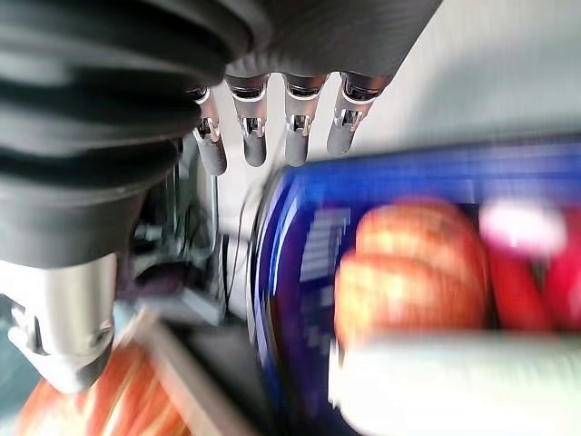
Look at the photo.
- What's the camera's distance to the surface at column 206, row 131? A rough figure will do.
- The camera is 6 in from the surface at column 206, row 131.
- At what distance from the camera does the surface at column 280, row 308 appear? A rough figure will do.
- Estimated at 14 in.
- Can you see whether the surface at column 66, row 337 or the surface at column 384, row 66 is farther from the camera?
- Farther: the surface at column 66, row 337
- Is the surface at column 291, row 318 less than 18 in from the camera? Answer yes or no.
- Yes
